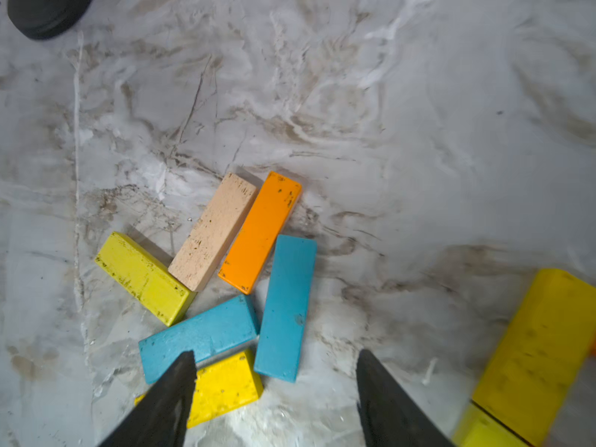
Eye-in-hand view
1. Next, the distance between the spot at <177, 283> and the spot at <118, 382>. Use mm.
91
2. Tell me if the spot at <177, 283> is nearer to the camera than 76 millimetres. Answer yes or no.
No.
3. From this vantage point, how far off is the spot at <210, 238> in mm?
191
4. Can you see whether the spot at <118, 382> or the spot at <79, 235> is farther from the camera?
spot at <79, 235>
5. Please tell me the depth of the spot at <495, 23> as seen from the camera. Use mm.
217
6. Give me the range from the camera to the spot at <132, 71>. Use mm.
250
